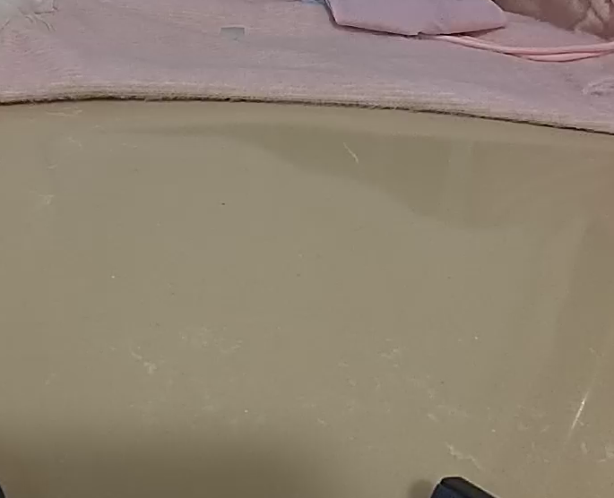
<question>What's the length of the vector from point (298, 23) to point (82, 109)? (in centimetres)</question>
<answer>roughly 20.4 cm</answer>
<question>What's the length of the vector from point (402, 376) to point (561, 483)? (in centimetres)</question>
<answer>roughly 5.8 cm</answer>
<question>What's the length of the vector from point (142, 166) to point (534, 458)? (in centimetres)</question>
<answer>roughly 21.4 cm</answer>
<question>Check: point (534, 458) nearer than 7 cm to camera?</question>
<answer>nope</answer>
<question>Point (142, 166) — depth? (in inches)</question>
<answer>roughly 12.0 in</answer>
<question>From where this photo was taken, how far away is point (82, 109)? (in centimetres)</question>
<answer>roughly 36.2 cm</answer>
